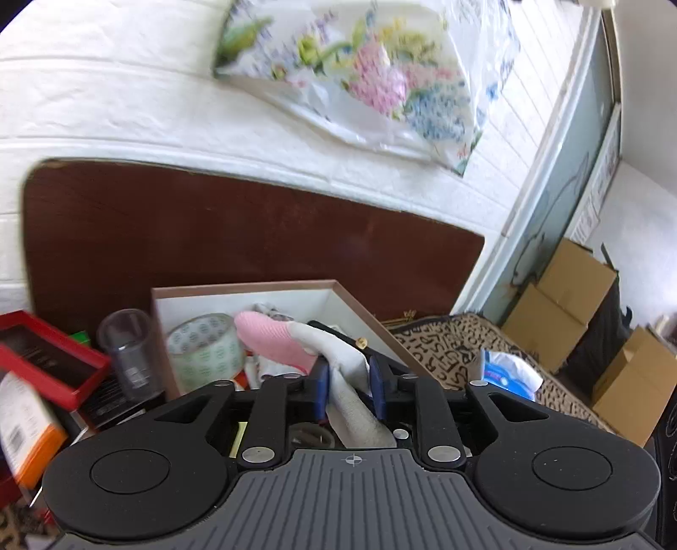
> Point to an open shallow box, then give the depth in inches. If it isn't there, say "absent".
column 338, row 296, 18.1 inches
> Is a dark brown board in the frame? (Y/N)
Y
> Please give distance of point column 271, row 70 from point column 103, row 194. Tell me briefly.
roughly 7.5 inches
